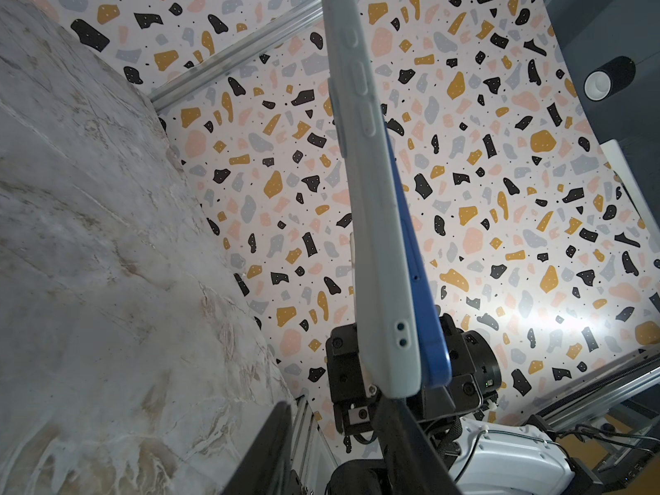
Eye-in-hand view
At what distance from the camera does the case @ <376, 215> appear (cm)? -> Approximately 8.9 cm.
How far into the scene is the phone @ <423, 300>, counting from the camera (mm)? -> Somewhere near 85 mm.
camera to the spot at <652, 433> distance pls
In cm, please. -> Roughly 48.7 cm from the viewpoint.
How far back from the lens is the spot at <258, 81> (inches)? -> Approximately 27.1 in.
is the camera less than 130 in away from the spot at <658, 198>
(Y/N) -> Y
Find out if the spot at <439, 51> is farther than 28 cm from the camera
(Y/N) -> Y
